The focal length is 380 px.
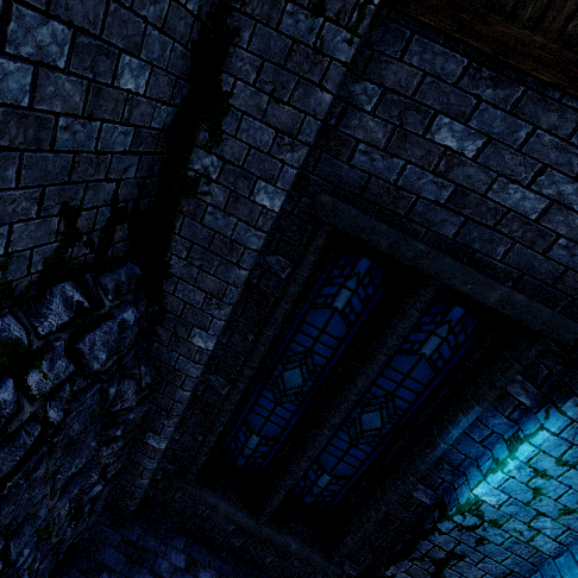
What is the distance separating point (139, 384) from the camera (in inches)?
143

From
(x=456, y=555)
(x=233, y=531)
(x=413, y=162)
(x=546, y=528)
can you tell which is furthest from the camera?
(x=233, y=531)

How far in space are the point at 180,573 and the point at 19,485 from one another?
9.94 ft

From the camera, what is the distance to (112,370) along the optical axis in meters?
3.12

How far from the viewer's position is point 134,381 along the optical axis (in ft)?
11.6

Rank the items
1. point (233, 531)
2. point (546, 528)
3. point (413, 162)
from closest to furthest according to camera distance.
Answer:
point (413, 162), point (546, 528), point (233, 531)

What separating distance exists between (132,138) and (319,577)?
5.42m

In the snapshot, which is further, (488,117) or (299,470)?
(299,470)

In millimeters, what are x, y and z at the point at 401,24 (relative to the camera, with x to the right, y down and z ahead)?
(775, -1868, 2892)

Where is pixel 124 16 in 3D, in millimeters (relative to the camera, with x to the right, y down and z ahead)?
(-881, -1439, 2012)

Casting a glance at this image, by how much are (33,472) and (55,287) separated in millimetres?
1300

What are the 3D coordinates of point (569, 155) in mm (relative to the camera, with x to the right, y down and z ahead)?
(1991, -951, 3006)

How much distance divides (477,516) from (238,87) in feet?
14.4

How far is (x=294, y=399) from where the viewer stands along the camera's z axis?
4402 millimetres

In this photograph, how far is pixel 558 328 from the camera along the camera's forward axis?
3260mm

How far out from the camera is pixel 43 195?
2.02 metres

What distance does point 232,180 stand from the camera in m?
3.10

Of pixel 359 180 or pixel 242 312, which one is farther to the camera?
pixel 242 312

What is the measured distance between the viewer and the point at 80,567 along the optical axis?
3886 millimetres

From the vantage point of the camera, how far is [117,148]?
2.49m

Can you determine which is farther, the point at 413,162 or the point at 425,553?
the point at 425,553

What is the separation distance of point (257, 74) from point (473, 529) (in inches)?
178

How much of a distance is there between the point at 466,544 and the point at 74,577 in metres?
4.15
